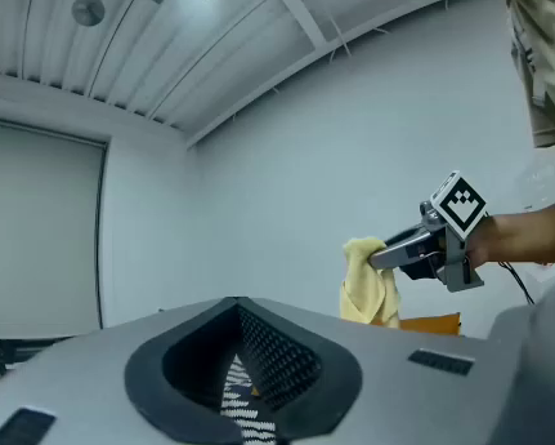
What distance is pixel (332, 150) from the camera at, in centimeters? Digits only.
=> 144.0
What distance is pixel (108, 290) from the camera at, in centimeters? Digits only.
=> 126.9
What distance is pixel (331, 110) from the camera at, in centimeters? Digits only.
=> 142.6
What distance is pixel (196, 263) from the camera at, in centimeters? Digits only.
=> 212.1
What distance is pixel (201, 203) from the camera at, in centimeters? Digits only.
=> 220.3
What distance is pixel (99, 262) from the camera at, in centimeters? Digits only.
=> 127.8
